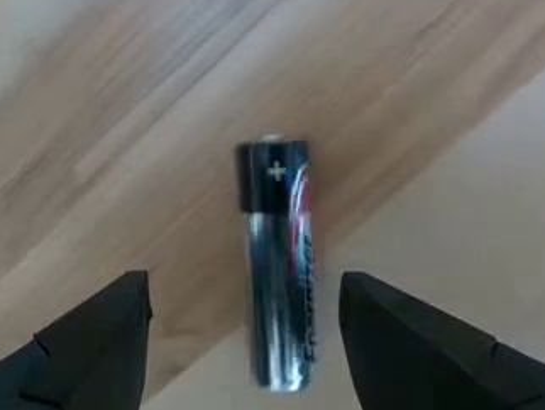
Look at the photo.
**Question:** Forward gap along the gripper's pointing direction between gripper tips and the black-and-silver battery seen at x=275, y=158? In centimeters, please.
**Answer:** 0.5 cm

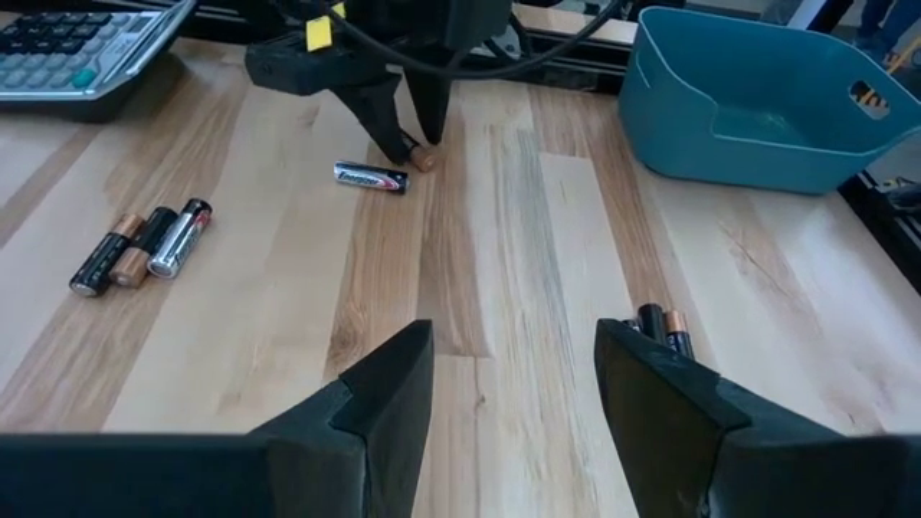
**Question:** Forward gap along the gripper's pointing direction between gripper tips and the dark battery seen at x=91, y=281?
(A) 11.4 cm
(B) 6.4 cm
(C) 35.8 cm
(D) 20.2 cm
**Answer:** (A)

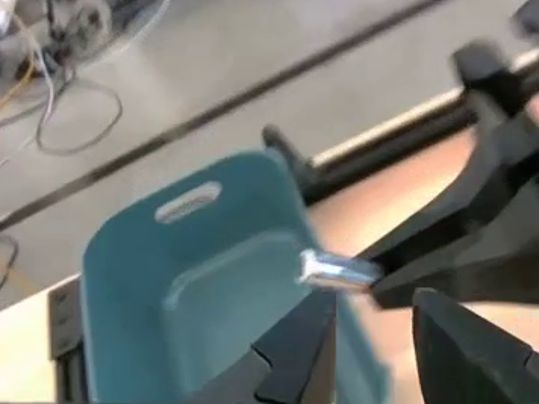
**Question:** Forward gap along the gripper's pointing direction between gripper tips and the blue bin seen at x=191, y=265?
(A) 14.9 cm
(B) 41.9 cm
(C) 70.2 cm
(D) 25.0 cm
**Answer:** (D)

